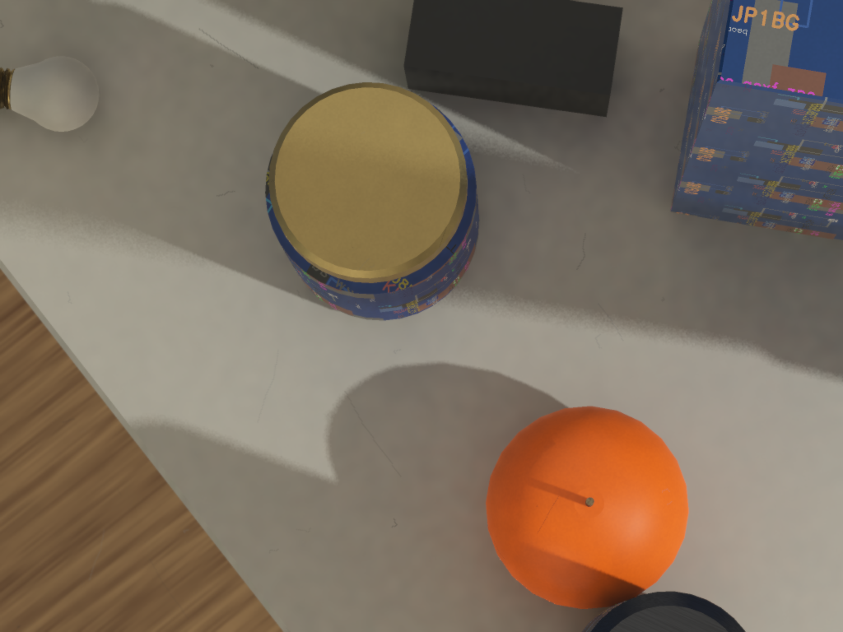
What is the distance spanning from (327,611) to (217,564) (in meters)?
0.812

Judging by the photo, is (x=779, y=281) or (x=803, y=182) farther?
(x=779, y=281)

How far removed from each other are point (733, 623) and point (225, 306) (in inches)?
9.05

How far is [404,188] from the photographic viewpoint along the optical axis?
855 millimetres

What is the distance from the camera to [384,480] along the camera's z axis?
0.942m

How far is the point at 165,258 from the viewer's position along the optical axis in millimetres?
953

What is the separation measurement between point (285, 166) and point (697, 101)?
125 mm

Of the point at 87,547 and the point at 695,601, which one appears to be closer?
the point at 695,601

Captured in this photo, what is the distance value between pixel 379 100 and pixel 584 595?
6.58 inches

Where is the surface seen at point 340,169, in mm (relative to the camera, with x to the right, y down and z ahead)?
(-24, -44, 856)

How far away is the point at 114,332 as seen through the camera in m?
0.950

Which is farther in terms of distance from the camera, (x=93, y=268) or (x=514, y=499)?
(x=93, y=268)

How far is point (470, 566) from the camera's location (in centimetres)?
93.8

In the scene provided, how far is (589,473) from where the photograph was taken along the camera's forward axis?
0.882 metres

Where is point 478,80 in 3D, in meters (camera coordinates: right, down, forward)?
(0.018, -0.076, 0.923)

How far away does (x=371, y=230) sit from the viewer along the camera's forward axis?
85.4 centimetres

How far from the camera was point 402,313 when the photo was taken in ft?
3.055
